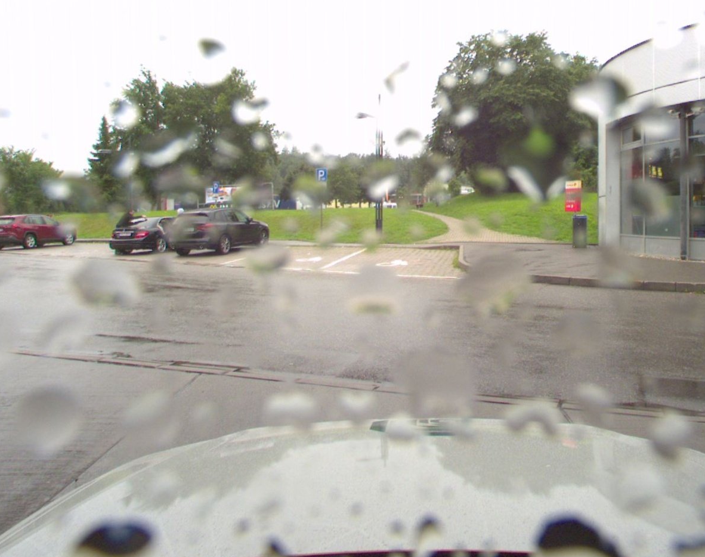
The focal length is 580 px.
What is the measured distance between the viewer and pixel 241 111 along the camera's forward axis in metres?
51.5

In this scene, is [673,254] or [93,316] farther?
[673,254]

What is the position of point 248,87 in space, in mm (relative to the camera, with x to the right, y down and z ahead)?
(-9720, -17768, 53866)

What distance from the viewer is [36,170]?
7487 centimetres

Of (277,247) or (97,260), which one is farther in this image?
(277,247)

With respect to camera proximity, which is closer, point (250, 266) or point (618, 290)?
point (618, 290)

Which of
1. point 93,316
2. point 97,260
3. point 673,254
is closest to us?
point 93,316

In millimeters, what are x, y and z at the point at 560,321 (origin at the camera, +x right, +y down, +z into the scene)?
(2677, 536, 7295)

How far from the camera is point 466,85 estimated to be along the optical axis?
1572 inches

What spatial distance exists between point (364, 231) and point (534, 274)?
15839mm

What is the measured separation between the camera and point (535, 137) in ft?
136

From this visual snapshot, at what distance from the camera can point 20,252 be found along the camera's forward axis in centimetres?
2662

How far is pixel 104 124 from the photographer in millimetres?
48731

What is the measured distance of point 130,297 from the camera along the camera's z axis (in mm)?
10564

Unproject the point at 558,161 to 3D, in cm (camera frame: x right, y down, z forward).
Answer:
(1445, -803, 3860)

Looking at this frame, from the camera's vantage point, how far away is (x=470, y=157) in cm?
4755

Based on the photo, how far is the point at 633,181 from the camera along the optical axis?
15.9 m

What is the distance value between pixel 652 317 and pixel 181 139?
4854 centimetres

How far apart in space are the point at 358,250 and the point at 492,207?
630 inches

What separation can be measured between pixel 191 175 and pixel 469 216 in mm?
37726

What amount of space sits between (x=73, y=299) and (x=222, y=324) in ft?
13.1

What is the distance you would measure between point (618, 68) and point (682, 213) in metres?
4.51

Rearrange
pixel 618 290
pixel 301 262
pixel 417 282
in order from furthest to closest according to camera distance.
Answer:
pixel 301 262 → pixel 417 282 → pixel 618 290
